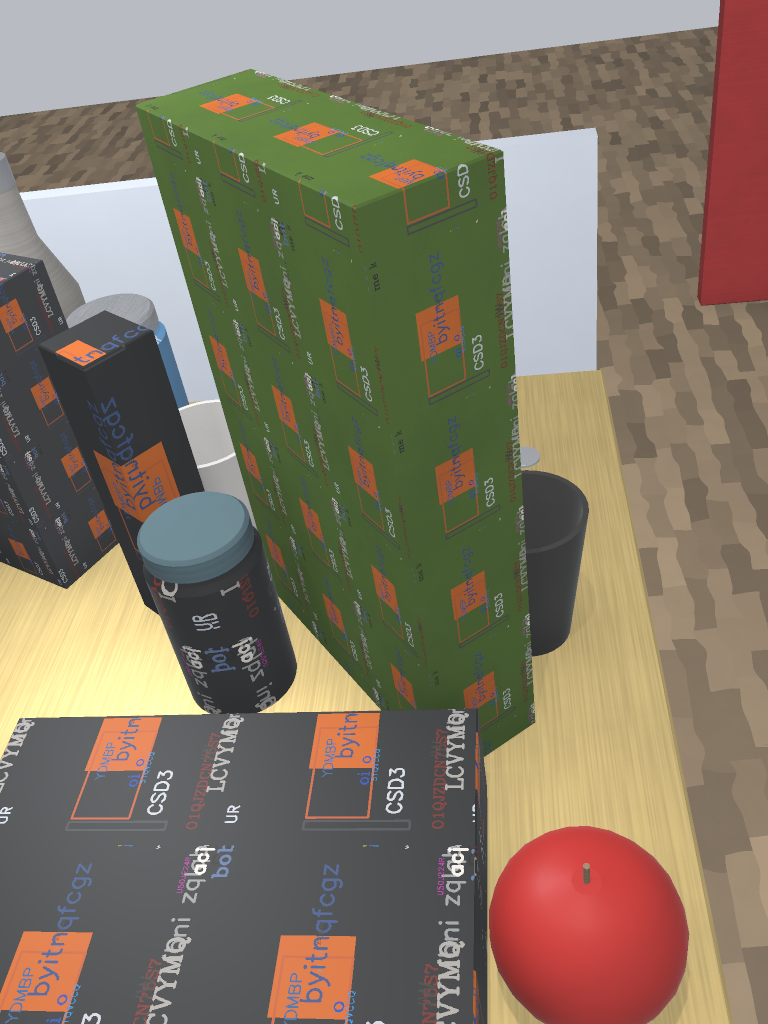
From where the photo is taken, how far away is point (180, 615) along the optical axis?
0.47 meters

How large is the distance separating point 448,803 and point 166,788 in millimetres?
123

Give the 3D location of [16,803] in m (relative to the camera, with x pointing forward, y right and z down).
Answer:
(0.420, -0.161, 0.128)

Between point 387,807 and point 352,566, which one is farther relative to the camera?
point 352,566

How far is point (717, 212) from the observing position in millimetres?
2260

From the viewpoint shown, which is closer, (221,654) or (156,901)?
(156,901)

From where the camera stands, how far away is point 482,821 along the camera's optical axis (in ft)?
1.37

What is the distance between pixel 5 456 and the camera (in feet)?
1.83

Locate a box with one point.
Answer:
[123, 423]

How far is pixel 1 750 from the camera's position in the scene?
0.53 meters

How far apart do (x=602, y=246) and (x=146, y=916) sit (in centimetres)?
265.3

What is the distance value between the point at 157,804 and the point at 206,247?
24.0 cm

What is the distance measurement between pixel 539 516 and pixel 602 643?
0.08 metres

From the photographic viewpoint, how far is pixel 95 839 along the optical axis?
0.40 metres

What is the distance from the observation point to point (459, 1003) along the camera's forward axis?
32.9 cm

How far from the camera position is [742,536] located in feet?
5.77

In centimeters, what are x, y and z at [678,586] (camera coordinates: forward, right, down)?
(168.4, 51.8, 13.1)

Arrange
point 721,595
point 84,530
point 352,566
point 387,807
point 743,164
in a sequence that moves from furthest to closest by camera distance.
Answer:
point 743,164, point 721,595, point 84,530, point 352,566, point 387,807
